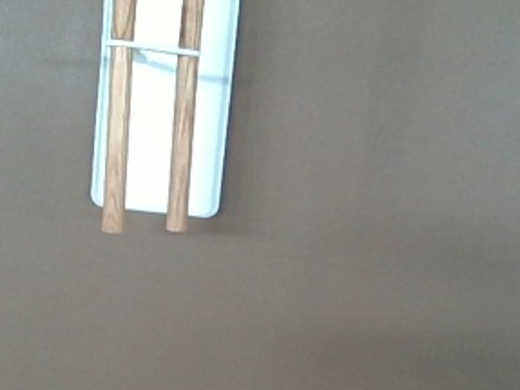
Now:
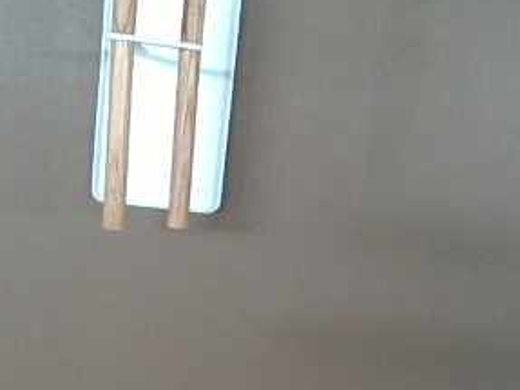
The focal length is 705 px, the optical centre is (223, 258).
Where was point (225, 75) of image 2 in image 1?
[223, 80]
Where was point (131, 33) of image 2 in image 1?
[130, 39]
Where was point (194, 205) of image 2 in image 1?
[193, 210]
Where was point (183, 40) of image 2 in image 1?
[182, 46]
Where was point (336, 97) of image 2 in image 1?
[332, 102]
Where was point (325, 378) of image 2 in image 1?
[322, 380]
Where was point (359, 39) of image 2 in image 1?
[355, 45]
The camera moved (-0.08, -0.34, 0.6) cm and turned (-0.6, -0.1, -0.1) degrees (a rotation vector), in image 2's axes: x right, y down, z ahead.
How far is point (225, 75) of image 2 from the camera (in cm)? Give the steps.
Same point in image 1: (223, 80)
Lens distortion: small
With the camera's turn undone = (223, 80) rotated by (0.6, 0.1, 0.1) degrees = (225, 72)
Shift in y = 72 - 75 = -3 px, too small to triangulate
Estimated depth ≈ 55.2 cm
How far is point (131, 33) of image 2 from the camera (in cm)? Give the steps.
Same point in image 1: (130, 39)
Lens distortion: small
With the camera's turn undone = (130, 39) rotated by (0.6, 0.1, 0.1) degrees = (131, 31)
Shift in y = 31 - 33 = -2 px, too small to triangulate
Estimated depth ≈ 43.1 cm
